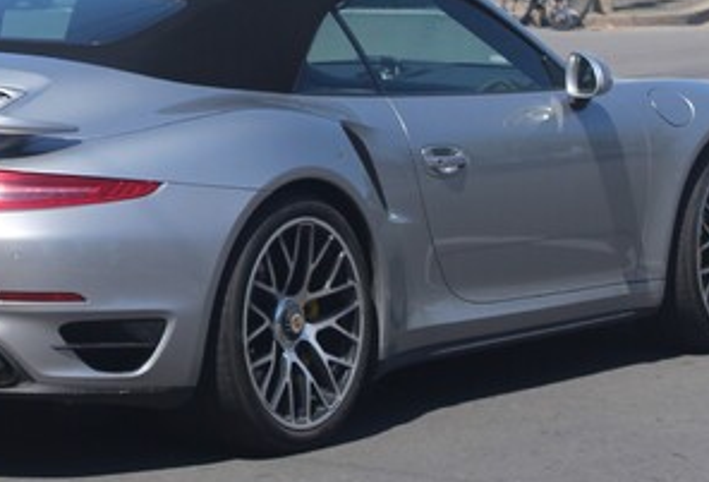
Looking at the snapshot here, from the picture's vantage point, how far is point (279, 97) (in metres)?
7.40

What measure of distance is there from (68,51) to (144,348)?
0.96 m

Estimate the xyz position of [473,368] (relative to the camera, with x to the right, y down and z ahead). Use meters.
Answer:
(0.39, 0.42, 8.90)

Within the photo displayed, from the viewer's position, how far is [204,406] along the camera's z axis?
7.02 metres

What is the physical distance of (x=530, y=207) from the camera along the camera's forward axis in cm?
813

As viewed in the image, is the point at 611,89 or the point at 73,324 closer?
the point at 73,324

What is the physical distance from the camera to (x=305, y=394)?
23.9ft

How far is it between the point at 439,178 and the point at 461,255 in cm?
25

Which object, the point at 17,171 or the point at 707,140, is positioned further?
the point at 707,140

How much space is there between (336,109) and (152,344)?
3.48 feet

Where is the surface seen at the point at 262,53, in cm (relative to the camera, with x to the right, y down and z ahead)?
(-25, -52, 745)

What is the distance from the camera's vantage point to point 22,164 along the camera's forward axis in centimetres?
665

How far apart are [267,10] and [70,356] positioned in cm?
136

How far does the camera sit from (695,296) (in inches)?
349

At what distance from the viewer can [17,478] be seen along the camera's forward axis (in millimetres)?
6968

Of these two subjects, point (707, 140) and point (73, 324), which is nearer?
point (73, 324)

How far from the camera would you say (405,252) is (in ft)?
24.9

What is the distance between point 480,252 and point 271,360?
100 cm

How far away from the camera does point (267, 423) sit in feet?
23.3

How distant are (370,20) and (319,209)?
927mm

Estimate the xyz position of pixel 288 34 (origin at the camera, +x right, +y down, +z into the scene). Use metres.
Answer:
(-0.18, -0.58, 7.56)
